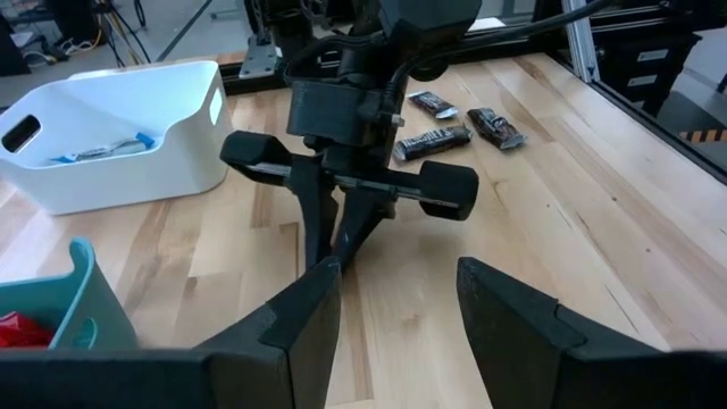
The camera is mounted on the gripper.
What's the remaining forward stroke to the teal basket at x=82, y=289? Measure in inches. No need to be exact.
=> The teal basket at x=82, y=289: 2 inches.
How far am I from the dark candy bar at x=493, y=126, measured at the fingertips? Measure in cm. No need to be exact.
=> My estimate: 31 centimetres.
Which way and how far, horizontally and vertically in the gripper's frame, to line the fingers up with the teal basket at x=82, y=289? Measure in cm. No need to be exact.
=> You'd move 15 centimetres to the left and 4 centimetres down.
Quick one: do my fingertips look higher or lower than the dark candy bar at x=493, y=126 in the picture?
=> The fingertips are lower in the picture.
